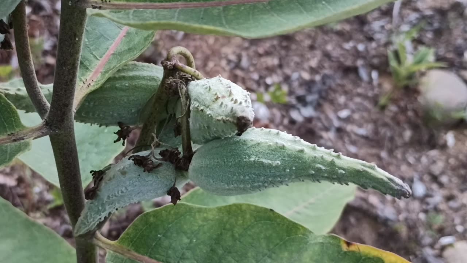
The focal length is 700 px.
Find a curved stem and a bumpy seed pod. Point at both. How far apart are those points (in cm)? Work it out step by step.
Curved stem: pixel (185, 121), depth ≈ 28.8 cm
Bumpy seed pod: pixel (280, 165), depth ≈ 27.6 cm
Difference across the image ≈ 4.2 cm
Depth difference = 28.8 - 27.6 = 1.2 cm
Distance = √(difference across the image² + depth difference²) = √(4.2² + 1.2²) = 4.4 cm
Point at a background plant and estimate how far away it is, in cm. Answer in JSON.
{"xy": [408, 61], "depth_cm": 86.7}
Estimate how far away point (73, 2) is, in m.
0.254
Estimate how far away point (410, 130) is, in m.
0.823
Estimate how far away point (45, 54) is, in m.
0.723
